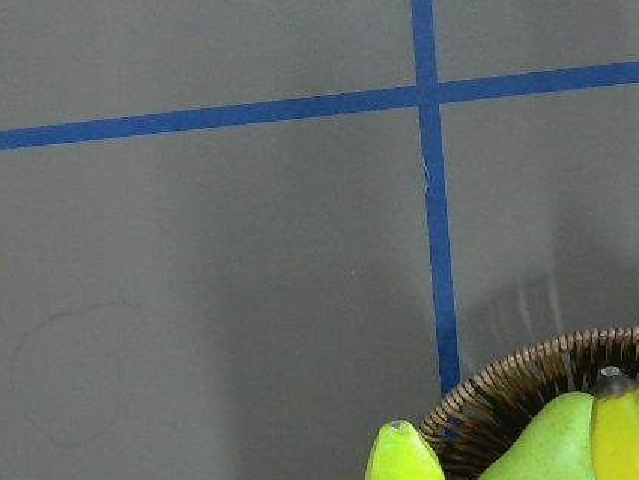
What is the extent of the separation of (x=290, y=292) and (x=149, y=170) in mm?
96

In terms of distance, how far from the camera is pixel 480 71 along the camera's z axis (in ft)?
1.066

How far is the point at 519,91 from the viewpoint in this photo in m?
0.321

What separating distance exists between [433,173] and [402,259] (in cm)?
4.4

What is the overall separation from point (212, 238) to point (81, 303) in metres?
0.079

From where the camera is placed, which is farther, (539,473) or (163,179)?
(163,179)

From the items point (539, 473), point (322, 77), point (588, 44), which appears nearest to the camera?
point (539, 473)

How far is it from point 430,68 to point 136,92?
0.151m

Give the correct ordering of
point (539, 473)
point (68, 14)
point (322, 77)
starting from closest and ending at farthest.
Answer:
point (539, 473) < point (322, 77) < point (68, 14)

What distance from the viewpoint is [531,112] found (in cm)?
32.1

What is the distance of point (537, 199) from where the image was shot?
1.056 feet

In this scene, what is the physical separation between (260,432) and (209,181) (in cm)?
12.9

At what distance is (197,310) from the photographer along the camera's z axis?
0.360 meters

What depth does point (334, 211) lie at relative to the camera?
1.125 feet

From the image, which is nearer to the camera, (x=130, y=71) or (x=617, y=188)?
(x=617, y=188)

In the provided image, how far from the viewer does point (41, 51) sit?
0.373 m

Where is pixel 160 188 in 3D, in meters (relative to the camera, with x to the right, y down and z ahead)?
(-0.081, -0.026, 0.362)

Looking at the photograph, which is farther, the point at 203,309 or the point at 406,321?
the point at 203,309

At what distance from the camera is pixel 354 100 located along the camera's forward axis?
1.111 feet

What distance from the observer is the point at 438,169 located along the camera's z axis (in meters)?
0.331

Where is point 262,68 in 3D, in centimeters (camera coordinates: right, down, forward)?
(-2.8, -8.6, 34.8)

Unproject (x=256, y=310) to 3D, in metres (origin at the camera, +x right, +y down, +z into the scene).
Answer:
(-0.031, 0.035, 0.354)

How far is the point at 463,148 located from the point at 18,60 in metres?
0.237
